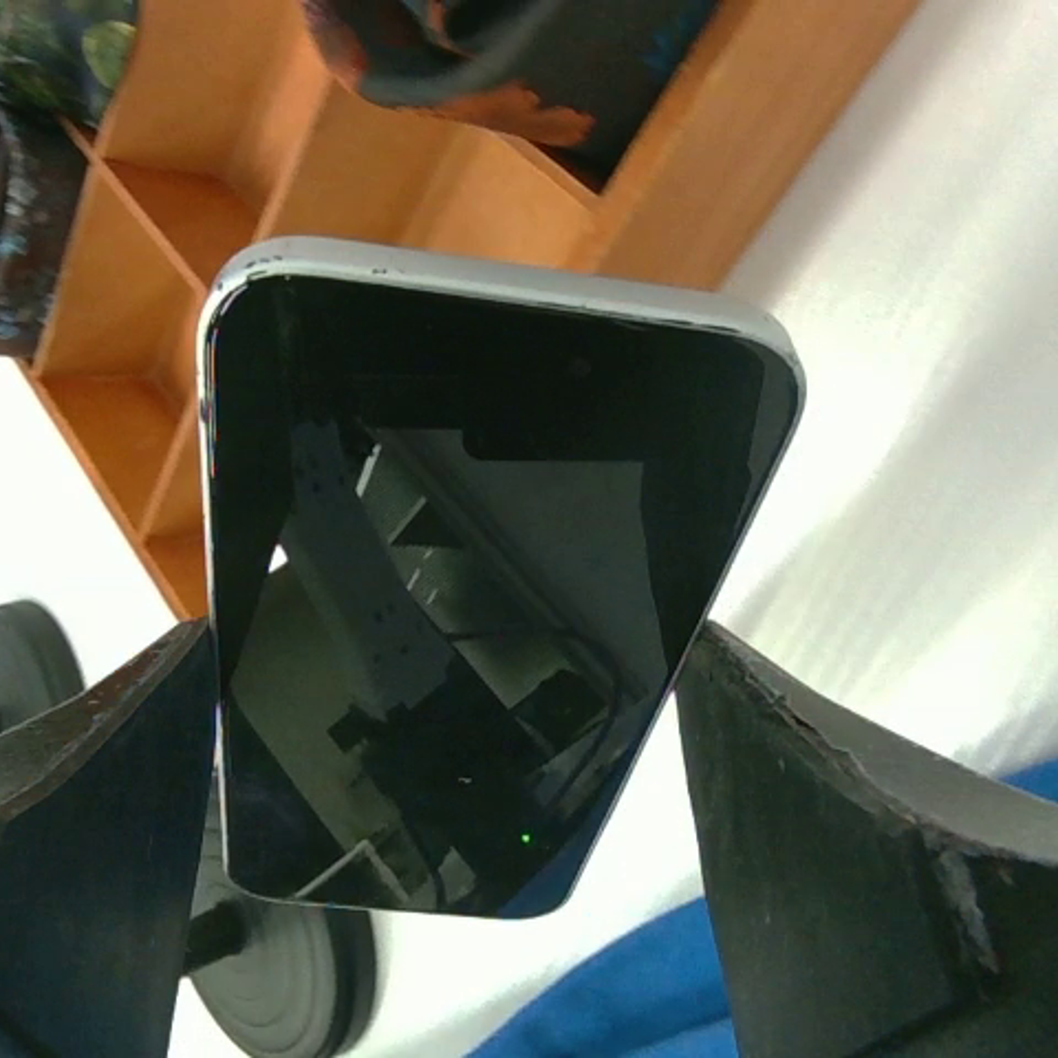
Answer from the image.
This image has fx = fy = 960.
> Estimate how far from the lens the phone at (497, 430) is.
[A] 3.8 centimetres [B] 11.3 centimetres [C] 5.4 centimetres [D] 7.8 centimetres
[B] 11.3 centimetres
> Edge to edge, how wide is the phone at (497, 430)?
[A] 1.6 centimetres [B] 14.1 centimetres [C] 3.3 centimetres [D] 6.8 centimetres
[D] 6.8 centimetres
